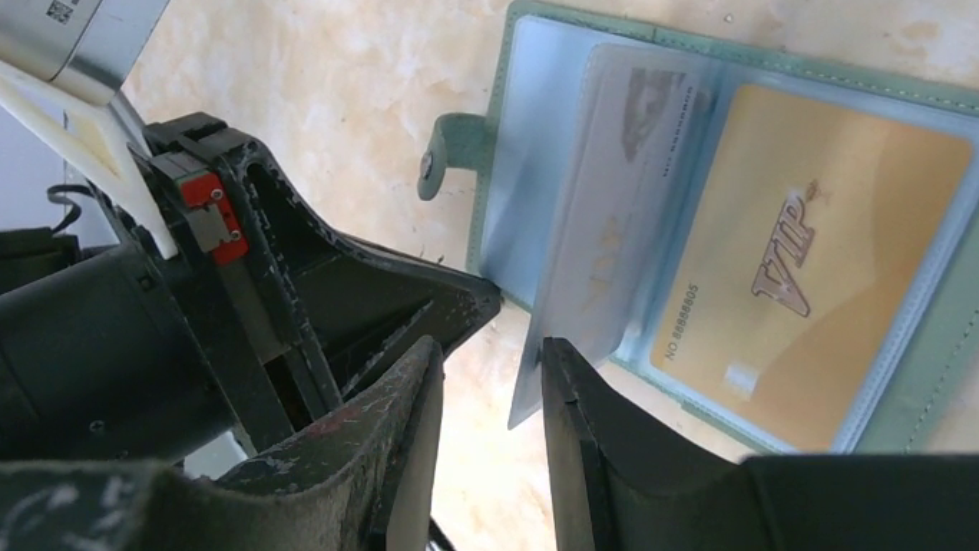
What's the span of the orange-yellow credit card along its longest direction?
9.0 cm
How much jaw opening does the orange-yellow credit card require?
5.7 cm
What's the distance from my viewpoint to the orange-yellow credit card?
15.6 cm
